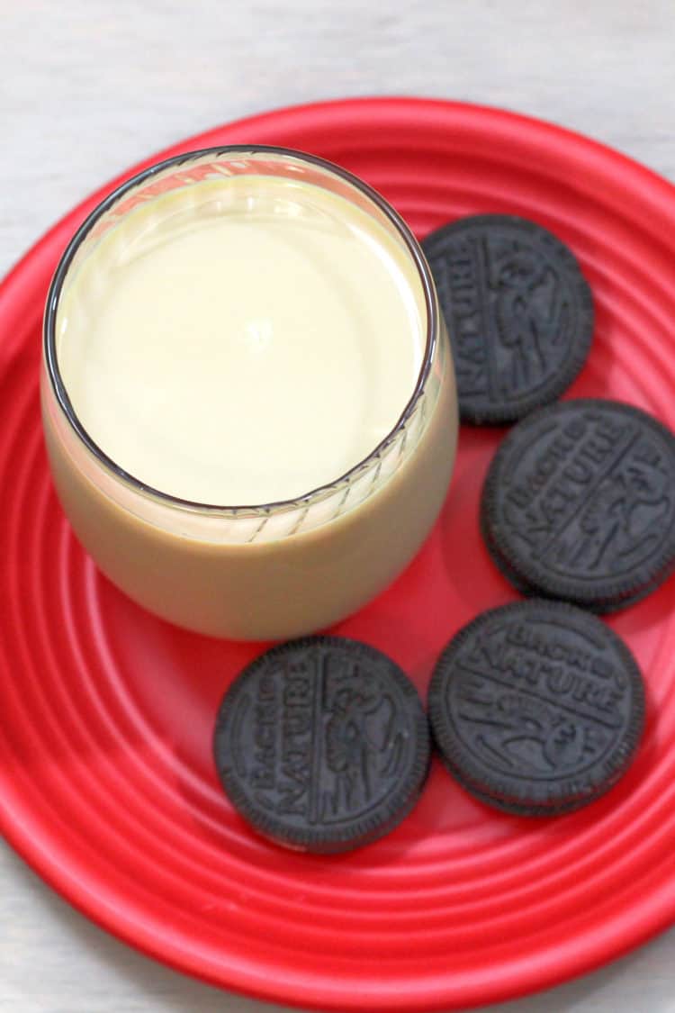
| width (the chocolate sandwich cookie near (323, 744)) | 4 cm |
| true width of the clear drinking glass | 7 cm |
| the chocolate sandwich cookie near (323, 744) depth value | 40 cm |
